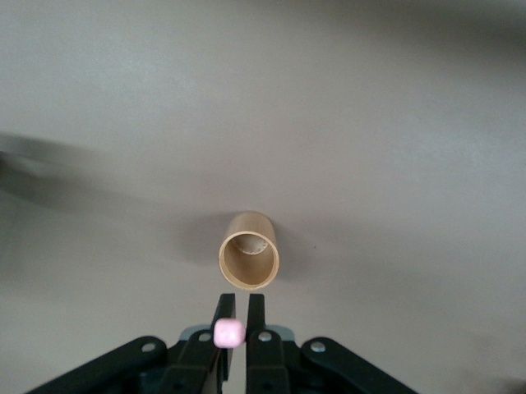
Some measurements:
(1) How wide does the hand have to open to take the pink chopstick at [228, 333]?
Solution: 1.2 cm
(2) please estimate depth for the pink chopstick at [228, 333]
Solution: 12.0 cm
